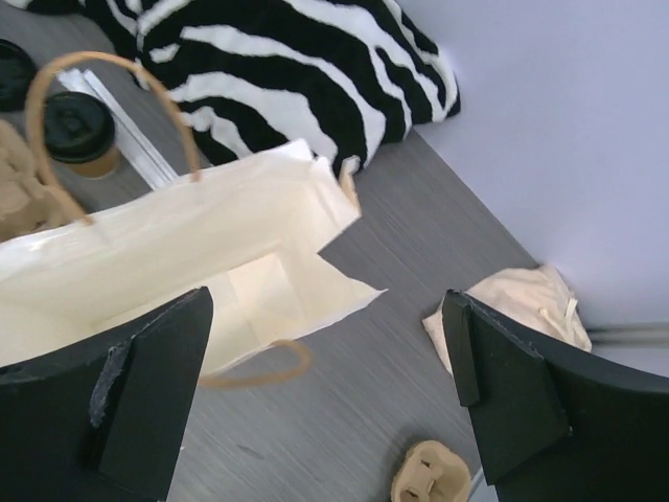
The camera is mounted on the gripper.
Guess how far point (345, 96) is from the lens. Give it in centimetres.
51.1 centimetres

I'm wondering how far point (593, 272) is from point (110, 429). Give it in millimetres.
745 millimetres

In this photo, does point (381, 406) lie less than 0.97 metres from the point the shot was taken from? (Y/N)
Y

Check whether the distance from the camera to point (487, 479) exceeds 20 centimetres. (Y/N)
N

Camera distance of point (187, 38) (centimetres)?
48.7 centimetres

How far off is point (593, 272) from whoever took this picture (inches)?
26.1 inches

